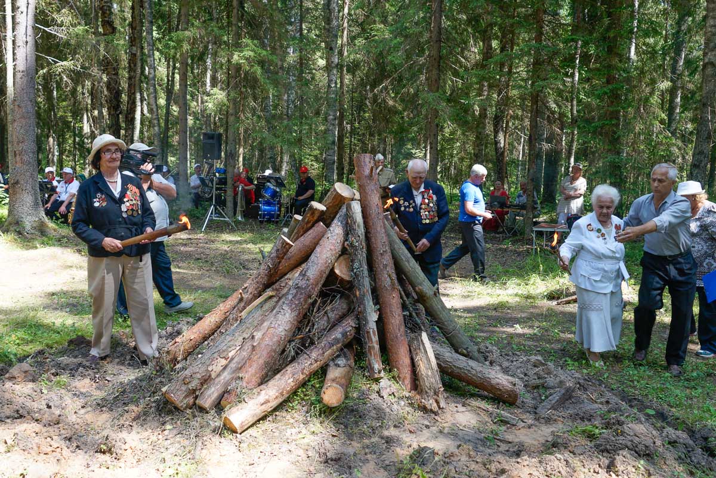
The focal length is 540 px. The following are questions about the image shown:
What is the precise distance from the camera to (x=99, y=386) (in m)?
4.69

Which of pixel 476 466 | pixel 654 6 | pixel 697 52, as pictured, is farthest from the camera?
pixel 697 52

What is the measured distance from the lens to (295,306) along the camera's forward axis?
14.2 ft

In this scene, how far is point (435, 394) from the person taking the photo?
13.8 feet

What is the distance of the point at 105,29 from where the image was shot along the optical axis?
15.4m

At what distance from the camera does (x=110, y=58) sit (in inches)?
593

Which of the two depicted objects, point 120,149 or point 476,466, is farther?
point 120,149

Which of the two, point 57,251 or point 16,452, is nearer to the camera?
point 16,452

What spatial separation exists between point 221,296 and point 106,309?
3164 mm

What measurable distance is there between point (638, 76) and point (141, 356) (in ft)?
42.5

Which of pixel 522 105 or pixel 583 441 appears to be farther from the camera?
pixel 522 105

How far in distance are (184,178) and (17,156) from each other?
677 centimetres

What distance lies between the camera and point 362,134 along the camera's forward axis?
1064 inches

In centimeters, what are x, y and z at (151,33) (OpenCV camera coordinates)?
(-616, -613, 1611)

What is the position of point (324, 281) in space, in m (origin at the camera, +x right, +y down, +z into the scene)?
(-0.29, 0.37, 4.64)

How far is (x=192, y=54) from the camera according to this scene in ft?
59.4

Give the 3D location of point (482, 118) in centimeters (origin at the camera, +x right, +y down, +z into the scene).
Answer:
(409, -395, 1777)

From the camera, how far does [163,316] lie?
7012 mm

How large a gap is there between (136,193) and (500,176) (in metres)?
15.1

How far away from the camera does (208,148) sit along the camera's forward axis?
17.9 meters

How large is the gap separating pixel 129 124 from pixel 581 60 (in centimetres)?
1350

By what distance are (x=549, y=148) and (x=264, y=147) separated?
15.9m

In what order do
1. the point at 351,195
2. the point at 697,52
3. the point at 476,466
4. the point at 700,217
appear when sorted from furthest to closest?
the point at 697,52, the point at 700,217, the point at 351,195, the point at 476,466
